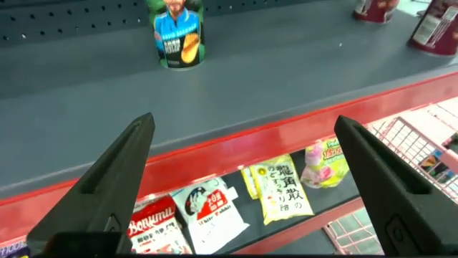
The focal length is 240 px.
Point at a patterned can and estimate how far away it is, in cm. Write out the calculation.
Location: (177, 32)
Opposite edges: (153, 34), (203, 33)
Span in the image = √((203 - 153)² + (34 - 33)²) = 50 px
Real span ≈ 6.1 cm
Depth = focal length × real span / span in the image = 240 × 6.1 / 50 = 29.3 cm
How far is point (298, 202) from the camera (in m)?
0.612
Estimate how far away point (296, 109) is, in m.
0.258
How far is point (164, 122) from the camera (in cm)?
24.7
